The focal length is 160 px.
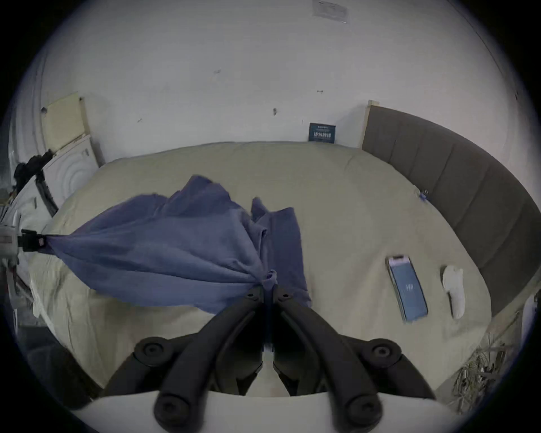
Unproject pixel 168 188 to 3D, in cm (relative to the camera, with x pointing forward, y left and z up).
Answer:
(46.8, 34.7, 9.6)

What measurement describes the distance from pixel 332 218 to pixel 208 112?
0.957 m

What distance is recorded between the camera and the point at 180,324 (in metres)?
0.181

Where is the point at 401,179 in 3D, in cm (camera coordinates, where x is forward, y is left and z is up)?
(48.5, -51.8, 14.6)

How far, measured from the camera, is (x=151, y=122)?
31.18 inches

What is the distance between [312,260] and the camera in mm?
279

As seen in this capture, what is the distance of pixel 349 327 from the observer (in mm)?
186

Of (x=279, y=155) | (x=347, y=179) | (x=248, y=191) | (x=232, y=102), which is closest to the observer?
(x=248, y=191)

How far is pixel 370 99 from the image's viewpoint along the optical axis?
736mm

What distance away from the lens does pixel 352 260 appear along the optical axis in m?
0.274

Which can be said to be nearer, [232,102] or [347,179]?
[347,179]

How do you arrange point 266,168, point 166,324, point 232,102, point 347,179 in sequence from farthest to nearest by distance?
point 232,102, point 266,168, point 347,179, point 166,324

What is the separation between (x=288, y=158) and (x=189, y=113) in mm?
736

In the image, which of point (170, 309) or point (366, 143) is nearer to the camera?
point (170, 309)

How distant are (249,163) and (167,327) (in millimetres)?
583

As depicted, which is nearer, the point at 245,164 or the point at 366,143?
the point at 245,164

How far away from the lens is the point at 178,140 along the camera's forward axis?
2.971ft

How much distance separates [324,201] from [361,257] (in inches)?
7.18

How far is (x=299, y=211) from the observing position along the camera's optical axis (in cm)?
38.1

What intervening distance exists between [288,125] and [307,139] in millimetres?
156

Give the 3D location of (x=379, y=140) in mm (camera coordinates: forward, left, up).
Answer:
(667, -586, 409)

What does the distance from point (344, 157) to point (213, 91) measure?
0.837m

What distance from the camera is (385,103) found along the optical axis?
28.72 inches
